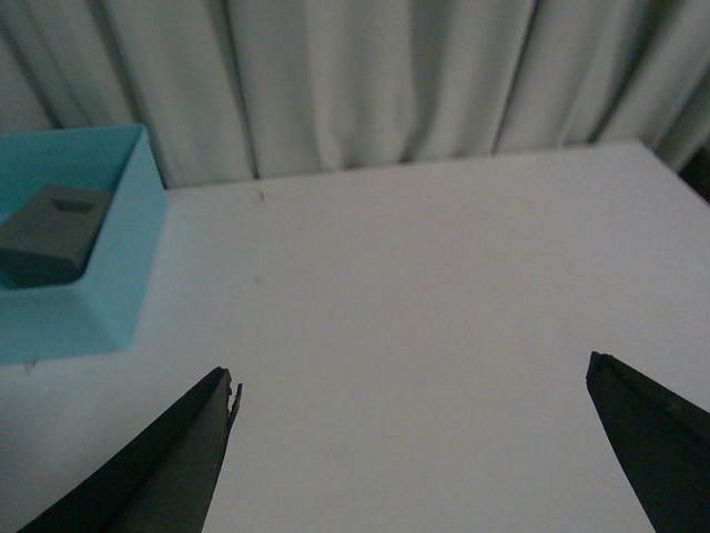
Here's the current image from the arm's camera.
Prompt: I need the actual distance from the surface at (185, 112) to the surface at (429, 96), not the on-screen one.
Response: 26.7cm

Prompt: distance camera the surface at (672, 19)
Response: 46.1cm

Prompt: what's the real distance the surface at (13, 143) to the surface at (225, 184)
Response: 21.7cm

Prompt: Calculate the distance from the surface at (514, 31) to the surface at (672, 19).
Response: 17.7cm

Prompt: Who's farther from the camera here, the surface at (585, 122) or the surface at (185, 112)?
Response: the surface at (585, 122)

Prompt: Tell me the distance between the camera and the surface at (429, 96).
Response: 49.8cm

